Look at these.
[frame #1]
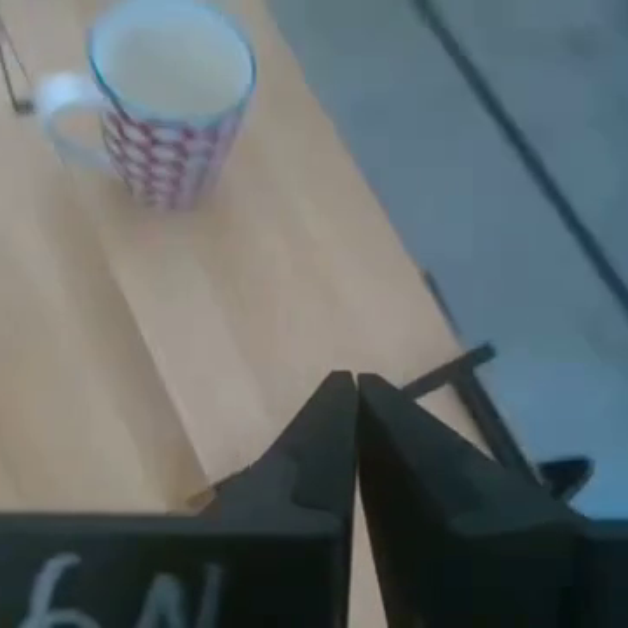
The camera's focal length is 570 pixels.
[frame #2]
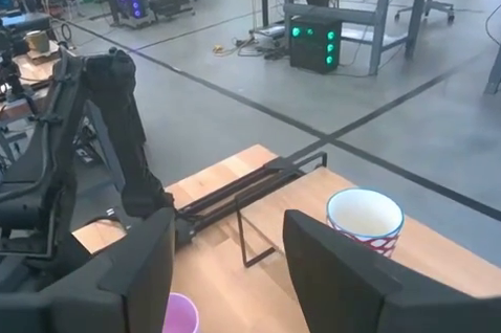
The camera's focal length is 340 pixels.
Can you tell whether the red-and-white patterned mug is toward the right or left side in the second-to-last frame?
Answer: left
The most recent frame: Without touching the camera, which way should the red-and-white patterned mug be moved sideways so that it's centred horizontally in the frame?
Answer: left
